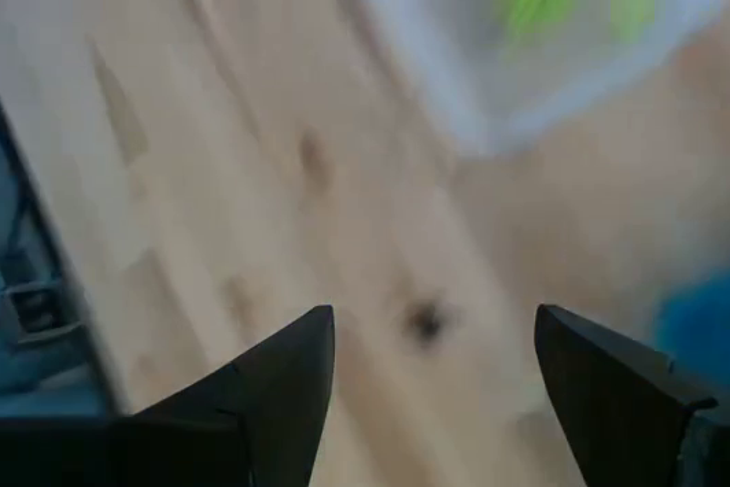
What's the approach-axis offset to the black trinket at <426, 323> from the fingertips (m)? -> About 0.144 m
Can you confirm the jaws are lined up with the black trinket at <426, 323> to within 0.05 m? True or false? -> False
